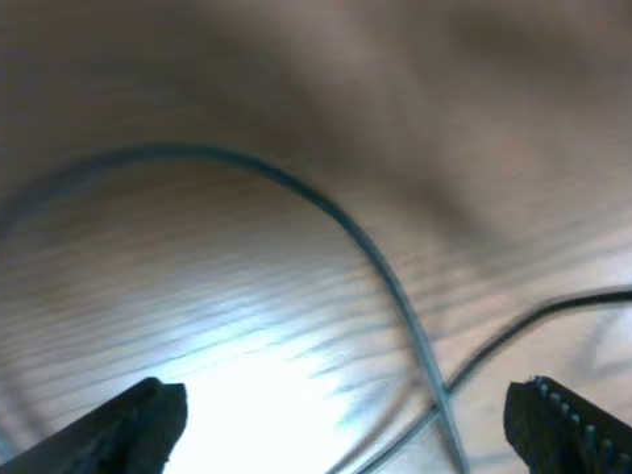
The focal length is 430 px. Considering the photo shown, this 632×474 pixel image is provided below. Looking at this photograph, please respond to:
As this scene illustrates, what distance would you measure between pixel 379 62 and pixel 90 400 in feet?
0.557

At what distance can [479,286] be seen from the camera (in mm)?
198

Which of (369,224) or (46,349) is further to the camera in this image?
(369,224)

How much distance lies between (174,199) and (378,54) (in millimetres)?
101

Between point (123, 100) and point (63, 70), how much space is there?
1.9 cm

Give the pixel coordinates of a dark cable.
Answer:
(357, 237)

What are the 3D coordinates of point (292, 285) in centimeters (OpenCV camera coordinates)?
(-0.9, 1.9, 17.3)

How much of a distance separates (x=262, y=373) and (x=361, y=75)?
0.417ft

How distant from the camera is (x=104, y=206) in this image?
6.02 inches

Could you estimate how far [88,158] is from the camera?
15.1cm

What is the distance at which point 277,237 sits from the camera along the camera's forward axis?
170 millimetres

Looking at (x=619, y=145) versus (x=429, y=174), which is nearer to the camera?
(x=429, y=174)

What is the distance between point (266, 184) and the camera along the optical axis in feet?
0.550

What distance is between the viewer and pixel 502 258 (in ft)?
0.658

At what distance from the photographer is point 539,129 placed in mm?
202

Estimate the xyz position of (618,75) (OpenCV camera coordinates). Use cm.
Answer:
(16.0, -8.6, 21.4)

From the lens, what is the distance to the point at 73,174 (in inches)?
5.89
